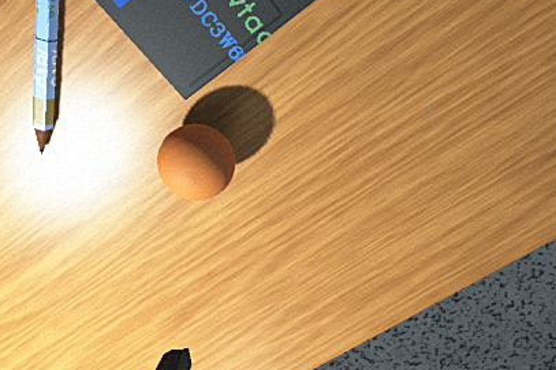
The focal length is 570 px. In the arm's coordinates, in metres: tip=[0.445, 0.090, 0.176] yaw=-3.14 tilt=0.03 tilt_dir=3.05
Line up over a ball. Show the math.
Ball: pixel (196, 161)
Spot straight below the gripper: (336, 67)
Offset right in the image: about -0.071 m
Offset up in the image: about -0.033 m
Image right, in the arm's axes = (cos(yaw), sin(yaw)) = (cos(-3.14), sin(-3.14)) = (-1.000, -0.002)
Image up, in the arm's axes = (-sin(yaw), cos(yaw)) = (0.002, -1.000)
Move = offset right * image right + offset up * image up = -0.071 * (-1.000, -0.002) + (-0.033) * (0.002, -1.000) = (0.071, 0.033) m
Target = tip + move = (0.445, 0.090) + (0.071, 0.033) = (0.516, 0.123) m
Distance to move = sqrt(0.071^2 + 0.033^2) = 0.078 m
Lined up already (within 0.02 m)? 0.078 >= 0.02, so no
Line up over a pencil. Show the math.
Pencil: pixel (45, 62)
Spot straight below the gripper: (336, 67)
Offset right in the image: about -0.142 m
Offset up in the image: about 0.009 m
Image right, in the arm's axes = (cos(yaw), sin(yaw)) = (cos(-3.14), sin(-3.14)) = (-1.000, -0.002)
Image up, in the arm's axes = (-sin(yaw), cos(yaw)) = (0.002, -1.000)
Move = offset right * image right + offset up * image up = -0.142 * (-1.000, -0.002) + 0.009 * (0.002, -1.000) = (0.142, -0.009) m
Target = tip + move = (0.445, 0.090) + (0.142, -0.009) = (0.587, 0.081) m
Distance to move = sqrt(0.142^2 + (-0.009)^2) = 0.142 m
Lined up already (within 0.02 m)? 0.142 >= 0.02, so no
